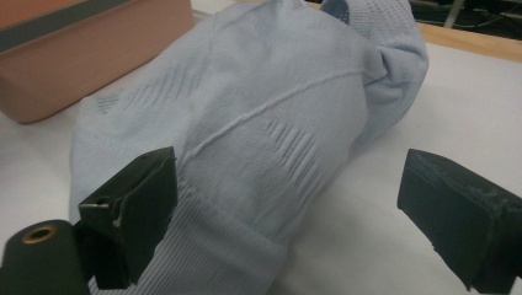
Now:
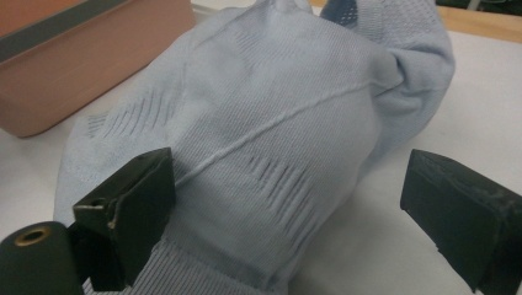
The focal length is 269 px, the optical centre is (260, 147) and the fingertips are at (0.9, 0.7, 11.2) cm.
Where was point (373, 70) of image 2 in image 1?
[365, 60]
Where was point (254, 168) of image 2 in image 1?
[271, 131]
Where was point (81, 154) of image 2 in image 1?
[99, 125]
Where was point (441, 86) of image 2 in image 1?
[417, 79]
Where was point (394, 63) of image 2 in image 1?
[380, 58]
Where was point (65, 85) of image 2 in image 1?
[71, 74]
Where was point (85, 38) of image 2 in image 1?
[93, 31]
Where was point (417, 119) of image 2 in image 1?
[398, 108]
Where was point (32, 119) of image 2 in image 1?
[36, 105]
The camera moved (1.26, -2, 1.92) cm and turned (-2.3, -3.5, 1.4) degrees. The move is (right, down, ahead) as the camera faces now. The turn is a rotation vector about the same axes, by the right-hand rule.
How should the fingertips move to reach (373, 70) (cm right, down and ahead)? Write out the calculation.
Same point in image 1: (365, 60)
Lens distortion: small
Without the rotation = (365, 60) rotated by (2.3, 3.5, -1.4) degrees = (384, 43)
Disparity in y = 43 - 70 = -27 px
Pixels from centre = 43 - 147 = -104 px
Depth = (focal length × move down - pixels from centre × move ahead) / disparity = (269 × (-2) - (-104) × 1.92) / (-27) = (-538 - (-199.68)) / (-27) = -338.32 / (-27) = 12.5 cm
Right of the camera = (x - centre x) × depth / focal length = (373 - 260) × 12.5 / 269 = 5.3 cm
Down from the camera = (y - centre y) × depth / focal length = (70 - 147) × 12.5 / 269 = -3.6 cm
From the fingertips = (right, down, depth) - fingertips = (5.3, -3.6, 12.5) - (0.9, 0.7, 11.2) = (4.4, -4.3, 1.3) cm
Is that point where the fingertips would close? no
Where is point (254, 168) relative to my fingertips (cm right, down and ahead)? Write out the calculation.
Same point in image 1: (271, 131)
Lens distortion: small
Without the rotation = (271, 131) rotated by (2.3, 3.5, -1.4) degrees = (287, 120)
Disparity in y = 120 - 168 = -48 px
Pixels from centre = 120 - 147 = -27 px
Depth = (focal length × move down - pixels from centre × move ahead) / disparity = (269 × (-2) - (-27) × 1.92) / (-48) = (-538 - (-51.84)) / (-48) = -486.16 / (-48) = 10.1 cm
Right of the camera = (x - centre x) × depth / focal length = (254 - 260) × 10.1 / 269 = -0.2 cm
Down from the camera = (y - centre y) × depth / focal length = (168 - 147) × 10.1 / 269 = 0.8 cm
From the fingertips = (right, down, depth) - fingertips = (-0.2, 0.8, 10.1) - (0.9, 0.7, 11.2) = (-1.1, 0.1, -1.1) cm
Is that point where the fingertips would close? yes
